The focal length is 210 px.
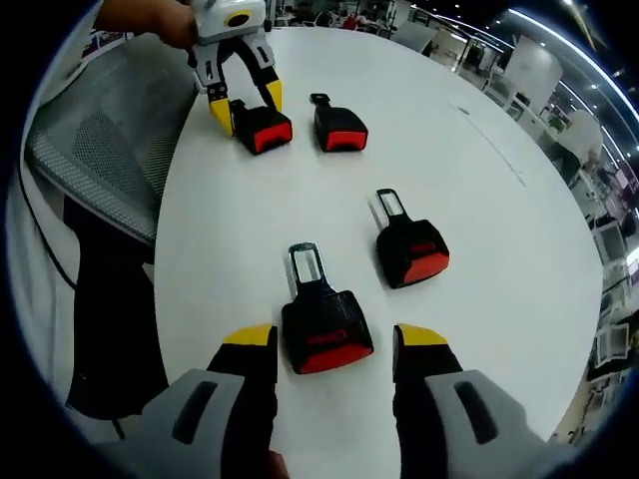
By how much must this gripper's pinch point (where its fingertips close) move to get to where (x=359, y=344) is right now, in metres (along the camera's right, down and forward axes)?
(0.016, -0.003, -0.017)

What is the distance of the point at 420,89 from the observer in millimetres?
409

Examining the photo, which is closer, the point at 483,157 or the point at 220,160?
the point at 220,160

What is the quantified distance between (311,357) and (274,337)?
0.026 m

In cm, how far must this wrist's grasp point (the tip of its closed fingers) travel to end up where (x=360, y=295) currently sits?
4.1

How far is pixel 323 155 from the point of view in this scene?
0.226 m

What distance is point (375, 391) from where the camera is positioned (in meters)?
0.118

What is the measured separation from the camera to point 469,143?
33.2 centimetres

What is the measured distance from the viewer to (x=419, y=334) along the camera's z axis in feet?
0.287

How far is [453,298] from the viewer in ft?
0.526

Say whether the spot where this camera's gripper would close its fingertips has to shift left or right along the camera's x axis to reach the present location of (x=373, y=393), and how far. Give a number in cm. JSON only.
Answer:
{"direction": "right", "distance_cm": 3.0}

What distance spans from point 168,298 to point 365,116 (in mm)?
350

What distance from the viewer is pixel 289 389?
4.46 inches

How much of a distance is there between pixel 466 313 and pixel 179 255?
25.8 centimetres

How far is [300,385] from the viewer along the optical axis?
11.6 cm

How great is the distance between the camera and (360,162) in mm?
229

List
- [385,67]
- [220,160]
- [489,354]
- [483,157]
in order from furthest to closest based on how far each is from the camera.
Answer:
1. [385,67]
2. [483,157]
3. [220,160]
4. [489,354]

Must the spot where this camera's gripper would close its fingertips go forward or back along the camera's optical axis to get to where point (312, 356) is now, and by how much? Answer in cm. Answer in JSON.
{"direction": "back", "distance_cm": 2.1}

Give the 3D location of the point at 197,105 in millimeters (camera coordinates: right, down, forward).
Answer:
(-227, -241, 269)

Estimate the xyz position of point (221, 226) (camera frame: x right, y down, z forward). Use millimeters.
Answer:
(-88, -12, 165)

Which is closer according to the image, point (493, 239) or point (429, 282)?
point (429, 282)

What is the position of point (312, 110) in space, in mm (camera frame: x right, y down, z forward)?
(-19, -198, 278)

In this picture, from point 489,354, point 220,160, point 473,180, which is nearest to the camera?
point 489,354

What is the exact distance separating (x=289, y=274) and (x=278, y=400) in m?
0.093

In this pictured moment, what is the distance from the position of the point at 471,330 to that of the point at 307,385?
150 mm

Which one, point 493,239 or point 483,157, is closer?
point 493,239

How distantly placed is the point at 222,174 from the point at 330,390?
217 millimetres
